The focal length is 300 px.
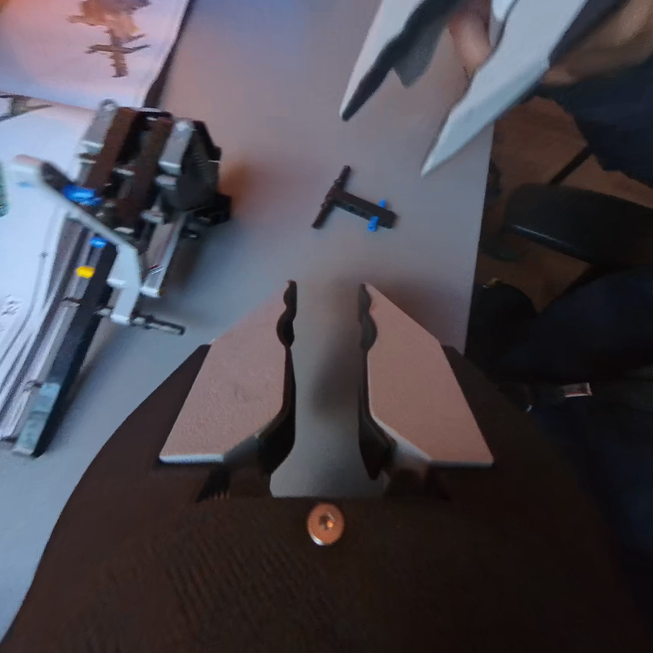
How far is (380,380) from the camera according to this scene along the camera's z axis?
0.270ft

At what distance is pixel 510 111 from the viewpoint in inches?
55.06

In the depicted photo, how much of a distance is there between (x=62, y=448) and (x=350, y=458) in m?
0.130

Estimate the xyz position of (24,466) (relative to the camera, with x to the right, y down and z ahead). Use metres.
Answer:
(-0.131, 0.060, 0.135)

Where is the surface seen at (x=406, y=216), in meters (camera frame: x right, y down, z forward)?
(0.054, -0.075, 0.201)

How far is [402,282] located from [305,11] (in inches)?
11.13

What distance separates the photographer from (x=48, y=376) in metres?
0.136

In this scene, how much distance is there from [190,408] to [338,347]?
0.331 feet

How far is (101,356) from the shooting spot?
153 millimetres

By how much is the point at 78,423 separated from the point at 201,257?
0.100 m

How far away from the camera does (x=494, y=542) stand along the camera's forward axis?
4.9 centimetres

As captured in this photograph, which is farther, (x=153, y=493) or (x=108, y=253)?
(x=108, y=253)

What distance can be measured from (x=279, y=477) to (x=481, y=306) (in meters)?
0.343

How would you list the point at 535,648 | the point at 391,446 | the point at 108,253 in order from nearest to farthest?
1. the point at 535,648
2. the point at 391,446
3. the point at 108,253

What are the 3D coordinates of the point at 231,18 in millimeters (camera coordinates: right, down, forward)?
(-81, -267, 250)

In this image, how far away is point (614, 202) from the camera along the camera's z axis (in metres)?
0.325

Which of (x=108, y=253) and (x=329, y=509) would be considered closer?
(x=329, y=509)

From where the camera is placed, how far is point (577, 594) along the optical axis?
0.046m

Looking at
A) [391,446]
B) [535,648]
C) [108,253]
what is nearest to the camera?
[535,648]

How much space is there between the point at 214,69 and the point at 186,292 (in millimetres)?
192

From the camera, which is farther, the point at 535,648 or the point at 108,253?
the point at 108,253

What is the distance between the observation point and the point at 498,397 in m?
0.077

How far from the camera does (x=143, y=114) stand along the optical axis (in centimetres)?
12.7
